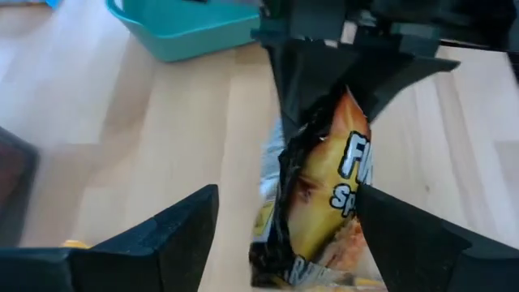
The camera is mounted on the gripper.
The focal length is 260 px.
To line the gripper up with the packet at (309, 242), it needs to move 0.011 m to the right.
